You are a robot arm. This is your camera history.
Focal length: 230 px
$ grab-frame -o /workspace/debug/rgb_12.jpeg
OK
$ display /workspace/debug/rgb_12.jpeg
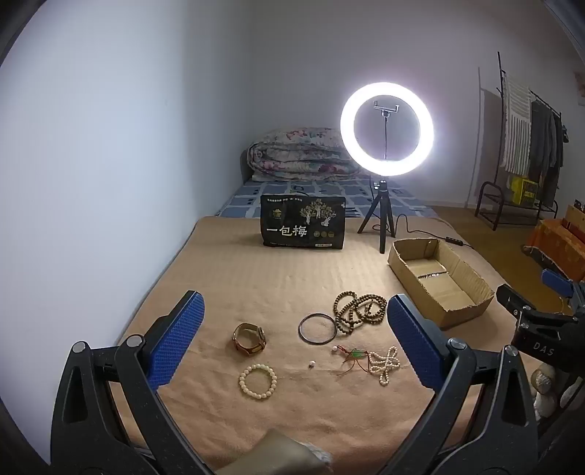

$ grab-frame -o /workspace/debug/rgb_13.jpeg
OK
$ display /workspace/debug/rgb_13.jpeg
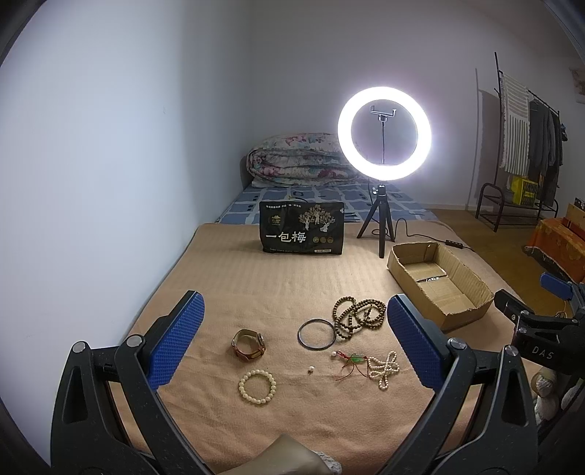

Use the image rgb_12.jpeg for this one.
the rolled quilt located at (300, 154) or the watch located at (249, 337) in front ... the watch
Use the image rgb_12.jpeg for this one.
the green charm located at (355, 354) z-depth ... 322 millimetres
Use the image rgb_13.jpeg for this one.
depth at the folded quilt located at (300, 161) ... 1308 millimetres
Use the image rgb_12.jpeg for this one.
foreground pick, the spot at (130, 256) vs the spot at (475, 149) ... the spot at (130, 256)
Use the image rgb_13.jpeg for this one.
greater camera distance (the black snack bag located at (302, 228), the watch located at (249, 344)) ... the black snack bag
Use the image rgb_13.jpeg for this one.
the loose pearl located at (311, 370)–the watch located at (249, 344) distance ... 117 millimetres
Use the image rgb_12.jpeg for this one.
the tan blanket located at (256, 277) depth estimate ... 513 millimetres
